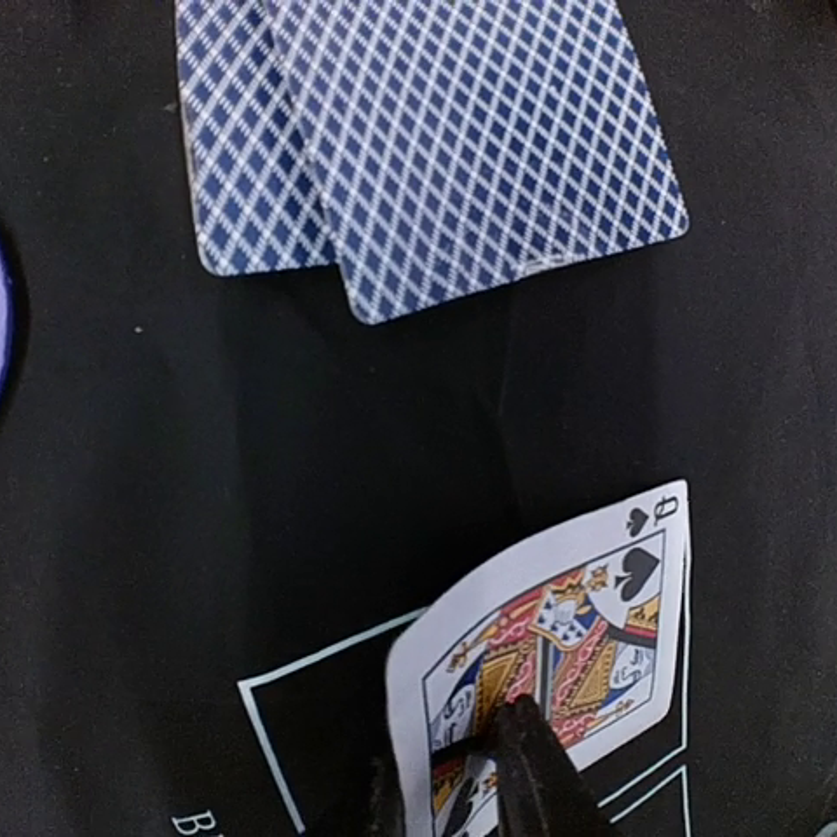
How far must the jaws travel forward to reach the level of the card at (485,147)?
A: 0.027 m
B: 0.015 m
Answer:
A
aim check on the card at (485,147), tolerance 0.04 m
A: No
B: Yes
Answer:
A
